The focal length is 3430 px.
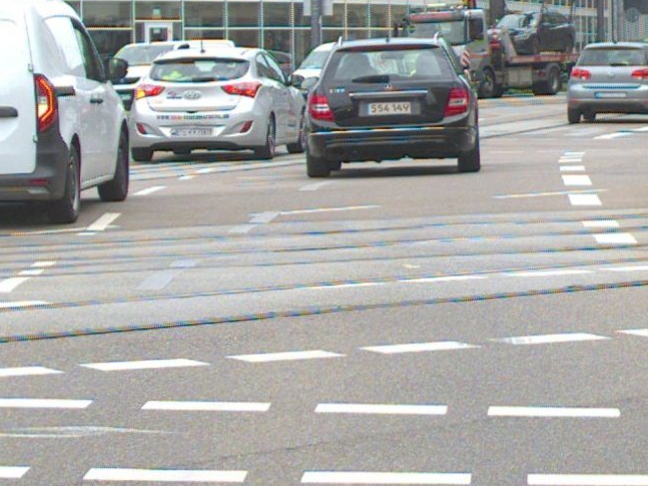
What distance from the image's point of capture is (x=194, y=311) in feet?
55.3

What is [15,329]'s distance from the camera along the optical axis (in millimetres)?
15880

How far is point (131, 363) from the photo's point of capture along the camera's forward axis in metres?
14.6

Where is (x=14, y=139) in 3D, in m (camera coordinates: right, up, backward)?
(-2.26, 0.75, -25.21)

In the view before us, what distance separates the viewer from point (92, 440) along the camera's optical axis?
12.1m

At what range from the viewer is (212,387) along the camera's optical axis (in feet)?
45.5

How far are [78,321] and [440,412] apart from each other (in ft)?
11.9

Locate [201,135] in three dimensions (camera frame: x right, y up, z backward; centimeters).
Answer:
(-149, 130, -4214)

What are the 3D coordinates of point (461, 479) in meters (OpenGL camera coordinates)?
(0.45, -0.77, -11.23)

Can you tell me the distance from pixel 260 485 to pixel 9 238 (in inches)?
519

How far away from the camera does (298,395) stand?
13541mm

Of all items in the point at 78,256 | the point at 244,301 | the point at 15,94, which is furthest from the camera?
the point at 15,94

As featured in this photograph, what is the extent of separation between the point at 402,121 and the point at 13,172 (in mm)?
8852

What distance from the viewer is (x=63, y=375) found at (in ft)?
46.6

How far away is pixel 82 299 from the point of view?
710 inches

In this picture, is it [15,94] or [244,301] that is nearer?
[244,301]

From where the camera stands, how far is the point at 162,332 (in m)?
16.0

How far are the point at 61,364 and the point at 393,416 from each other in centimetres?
217

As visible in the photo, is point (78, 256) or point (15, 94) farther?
point (15, 94)

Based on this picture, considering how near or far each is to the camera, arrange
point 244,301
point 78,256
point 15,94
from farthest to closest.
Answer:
point 15,94 → point 78,256 → point 244,301

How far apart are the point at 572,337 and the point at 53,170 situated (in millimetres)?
9984

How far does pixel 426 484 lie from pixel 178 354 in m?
3.99
